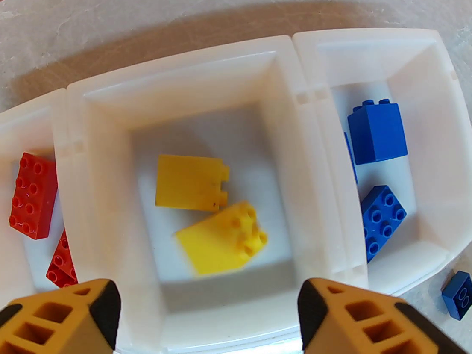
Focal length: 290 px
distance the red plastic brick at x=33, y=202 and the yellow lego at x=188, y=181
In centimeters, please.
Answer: 12.6 cm
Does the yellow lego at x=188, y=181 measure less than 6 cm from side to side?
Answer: yes
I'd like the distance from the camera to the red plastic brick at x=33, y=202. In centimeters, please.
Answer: 18.9 cm
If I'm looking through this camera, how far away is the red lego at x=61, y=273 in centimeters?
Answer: 18.1 cm
